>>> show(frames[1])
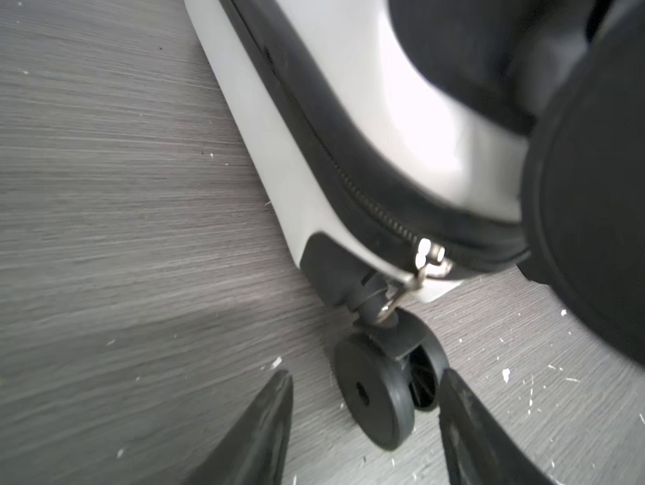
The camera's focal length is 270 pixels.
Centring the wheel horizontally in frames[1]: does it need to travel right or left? Left
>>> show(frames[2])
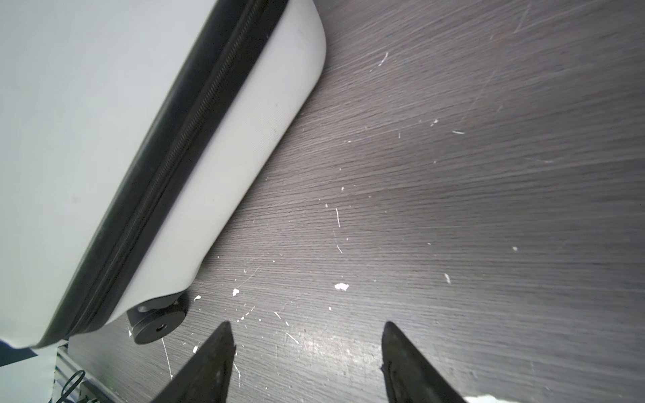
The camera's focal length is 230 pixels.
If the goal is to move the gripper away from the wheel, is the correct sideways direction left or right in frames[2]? Right
